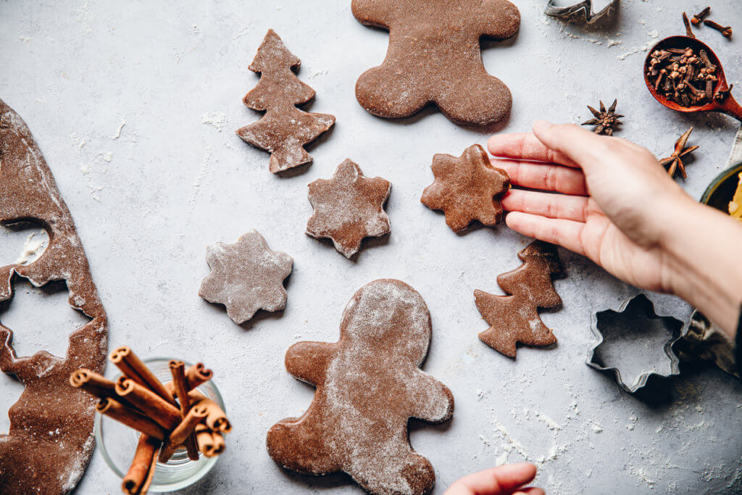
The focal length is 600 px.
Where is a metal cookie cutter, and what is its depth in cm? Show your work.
Location: (635, 343)
Opposite edges: (596, 340), (672, 346)
Size in the image = √((672 - 596)² + (346 - 340)²) = 76 px
True size ≈ 5.2 cm
Distance = focal length × true size / size in the image = 600 × 5.2 / 76 = 41.1 cm
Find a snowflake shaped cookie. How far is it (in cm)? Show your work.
Location: (348, 209)
Opposite edges: (332, 243), (362, 172)
Size in the image = √((362 - 332)² + (243 - 172)²) = 77 px
True size ≈ 5.5 cm
Distance = focal length × true size / size in the image = 600 × 5.5 / 77 = 42.9 cm
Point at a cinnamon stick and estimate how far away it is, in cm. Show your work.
Location: (184, 404)
Opposite edges: (176, 361), (193, 460)
Size in the image = √((193 - 176)² + (460 - 361)²) = 100 px
True size ≈ 5.9 cm
Distance = focal length × true size / size in the image = 600 × 5.9 / 100 = 35.4 cm
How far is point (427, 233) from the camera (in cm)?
43.9
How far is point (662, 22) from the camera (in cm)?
44.8
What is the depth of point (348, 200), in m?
0.432
